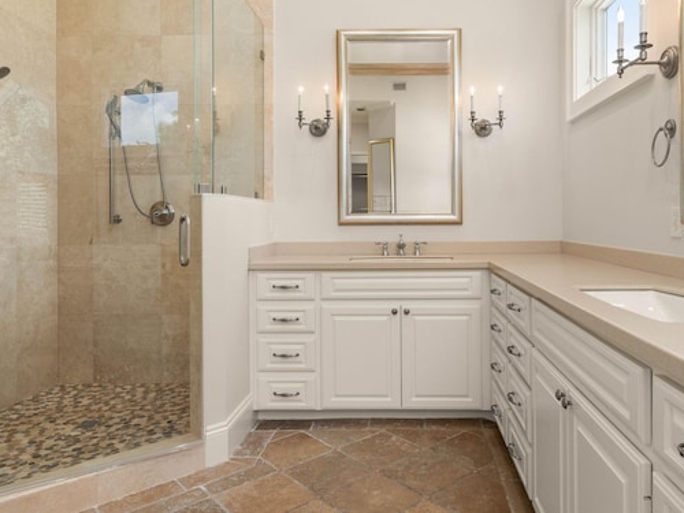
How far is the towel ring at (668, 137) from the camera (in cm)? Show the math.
Edge pixels: (671, 118), (656, 167)
Physical size ≈ 20.2 cm
Apparent size = √((671 - 656)² + (167 - 118)²) = 51 px
Focal length ≈ 430 px
Distance = focal length · physical size / apparent size = 430 · 20.2 / 51 = 170.3 cm
